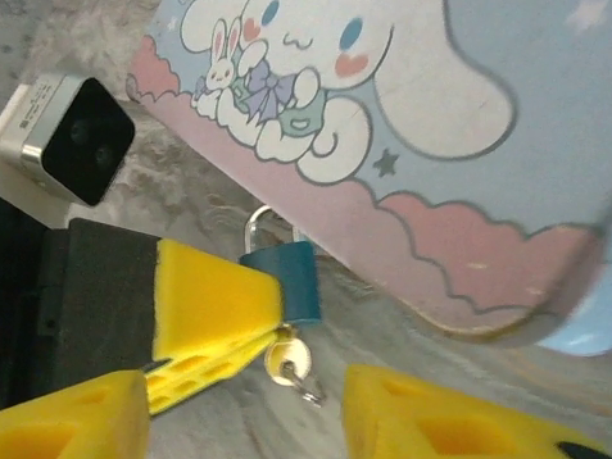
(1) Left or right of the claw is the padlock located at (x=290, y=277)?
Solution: Right, I think.
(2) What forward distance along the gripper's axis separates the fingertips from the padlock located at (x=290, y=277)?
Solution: Roughly 0.054 metres ahead of the tips.
